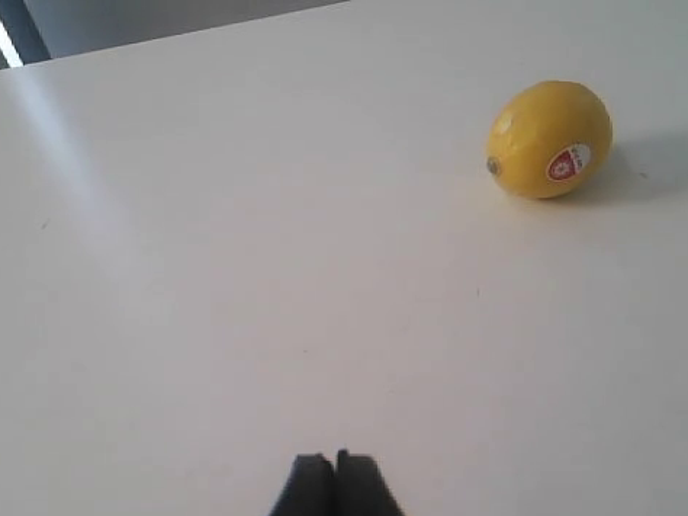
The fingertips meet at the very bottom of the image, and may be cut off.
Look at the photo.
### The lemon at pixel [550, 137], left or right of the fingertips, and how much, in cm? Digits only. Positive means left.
-10.6

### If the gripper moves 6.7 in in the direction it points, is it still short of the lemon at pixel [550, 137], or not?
yes

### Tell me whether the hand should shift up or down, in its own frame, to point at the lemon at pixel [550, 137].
up

